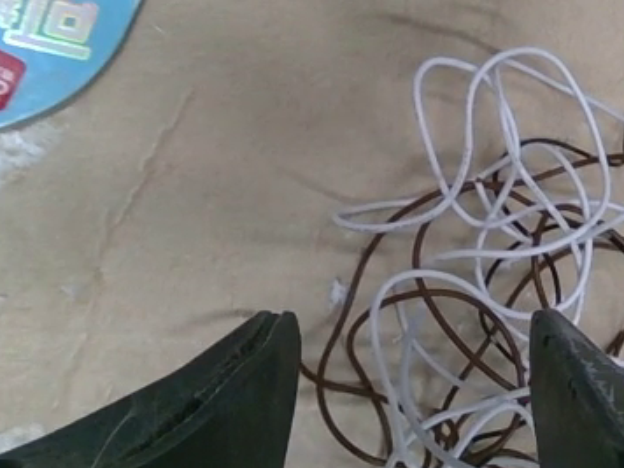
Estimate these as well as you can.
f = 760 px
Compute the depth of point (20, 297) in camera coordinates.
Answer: 0.186 m
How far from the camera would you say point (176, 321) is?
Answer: 0.196 m
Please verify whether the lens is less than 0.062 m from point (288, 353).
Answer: nope
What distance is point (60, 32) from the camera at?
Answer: 0.173 m
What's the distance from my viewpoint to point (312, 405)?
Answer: 0.211 m
